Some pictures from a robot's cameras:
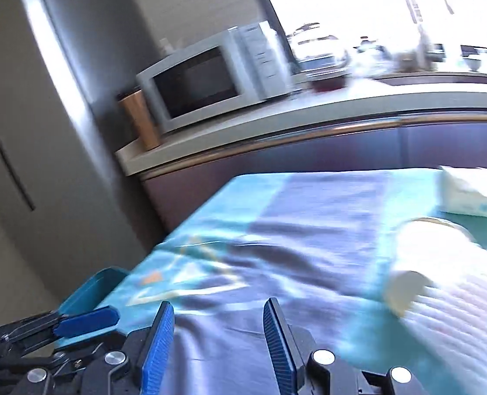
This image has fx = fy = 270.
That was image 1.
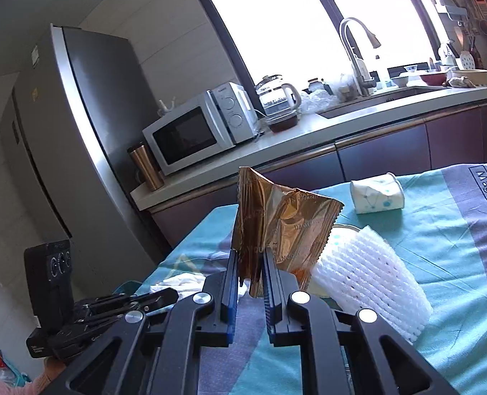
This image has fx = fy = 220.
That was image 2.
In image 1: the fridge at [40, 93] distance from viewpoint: 57.7 centimeters
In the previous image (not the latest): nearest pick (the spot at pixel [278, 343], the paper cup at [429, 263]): the spot at pixel [278, 343]
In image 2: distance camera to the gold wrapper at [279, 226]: 13.3 centimeters
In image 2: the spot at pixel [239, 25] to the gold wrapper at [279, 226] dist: 139.7 centimeters
